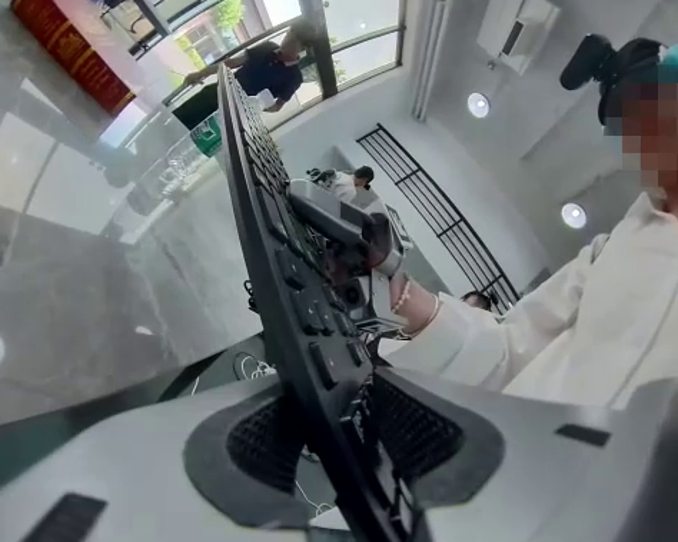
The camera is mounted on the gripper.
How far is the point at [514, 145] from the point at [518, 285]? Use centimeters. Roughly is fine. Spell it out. three hundred twenty centimetres
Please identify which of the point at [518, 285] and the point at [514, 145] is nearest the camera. the point at [514, 145]
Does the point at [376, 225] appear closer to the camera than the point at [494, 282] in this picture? yes
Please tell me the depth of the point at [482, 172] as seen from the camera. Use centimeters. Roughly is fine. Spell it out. four hundred fifty-two centimetres
